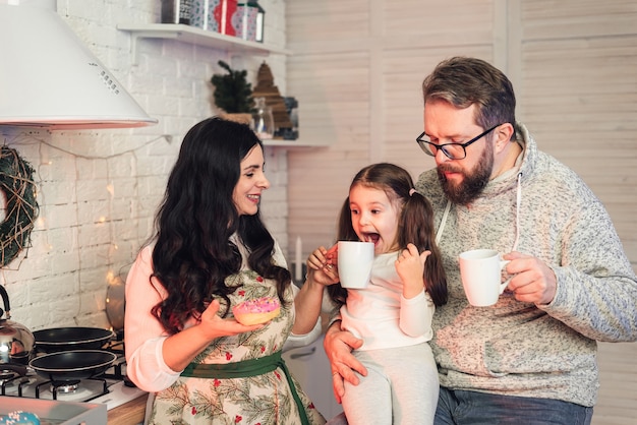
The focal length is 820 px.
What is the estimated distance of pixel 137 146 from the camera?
289 centimetres

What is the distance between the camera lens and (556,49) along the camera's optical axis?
3.54m

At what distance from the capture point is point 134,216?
2.90 m

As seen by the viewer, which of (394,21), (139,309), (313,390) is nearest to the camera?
(139,309)

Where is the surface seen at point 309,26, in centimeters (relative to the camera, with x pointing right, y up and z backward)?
(-4, 89, -394)

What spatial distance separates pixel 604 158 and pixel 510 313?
1.66 m

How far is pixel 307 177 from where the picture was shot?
4.02 metres

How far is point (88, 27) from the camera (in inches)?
103

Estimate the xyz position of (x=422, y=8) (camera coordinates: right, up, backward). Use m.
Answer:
(0.47, 0.93, -3.73)

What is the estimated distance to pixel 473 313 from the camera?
2133 millimetres

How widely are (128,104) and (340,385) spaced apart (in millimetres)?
929

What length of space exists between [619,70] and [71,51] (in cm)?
232

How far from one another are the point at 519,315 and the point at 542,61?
1807 mm

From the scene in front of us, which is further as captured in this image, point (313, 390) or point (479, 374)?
point (313, 390)

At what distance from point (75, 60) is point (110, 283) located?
34.4 inches

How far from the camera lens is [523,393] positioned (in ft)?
6.66

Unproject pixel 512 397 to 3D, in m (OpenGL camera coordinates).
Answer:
(0.48, -0.46, -2.04)

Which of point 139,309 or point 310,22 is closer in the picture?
point 139,309

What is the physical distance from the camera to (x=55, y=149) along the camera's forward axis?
2.50 metres

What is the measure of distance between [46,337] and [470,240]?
4.00ft

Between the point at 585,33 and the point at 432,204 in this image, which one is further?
the point at 585,33

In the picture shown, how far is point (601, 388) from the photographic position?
11.6 feet

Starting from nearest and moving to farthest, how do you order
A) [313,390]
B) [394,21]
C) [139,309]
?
[139,309]
[313,390]
[394,21]
